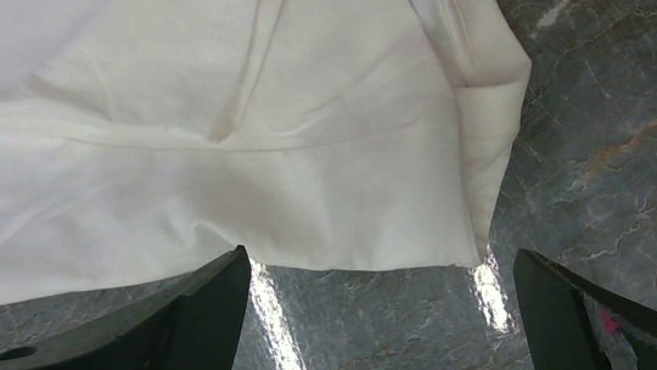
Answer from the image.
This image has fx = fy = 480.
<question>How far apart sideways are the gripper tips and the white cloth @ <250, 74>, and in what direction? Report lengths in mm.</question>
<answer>left by 63 millimeters</answer>
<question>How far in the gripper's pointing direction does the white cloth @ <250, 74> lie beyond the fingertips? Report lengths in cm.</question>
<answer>11.0 centimeters</answer>
